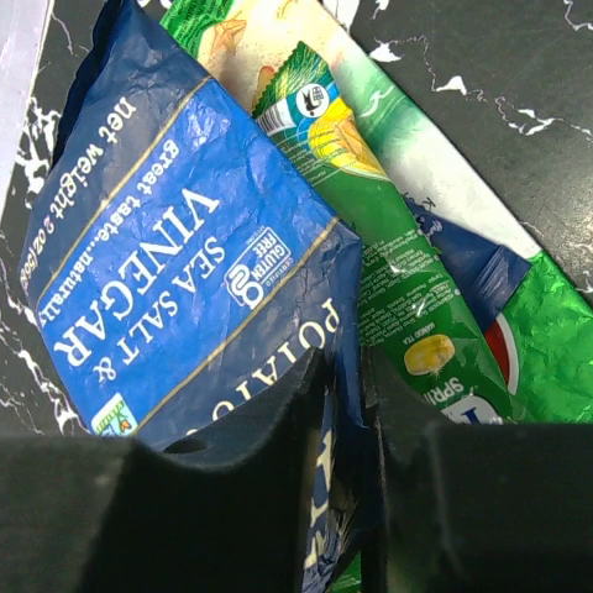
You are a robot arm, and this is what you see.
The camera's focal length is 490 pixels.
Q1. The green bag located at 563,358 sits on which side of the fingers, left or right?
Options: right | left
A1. right

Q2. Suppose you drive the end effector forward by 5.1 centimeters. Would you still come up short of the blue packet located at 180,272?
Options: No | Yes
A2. No

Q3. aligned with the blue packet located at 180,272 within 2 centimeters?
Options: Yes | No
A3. No

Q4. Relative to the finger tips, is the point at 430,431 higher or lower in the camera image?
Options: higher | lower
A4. lower

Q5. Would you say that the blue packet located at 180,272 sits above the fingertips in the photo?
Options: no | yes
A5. yes

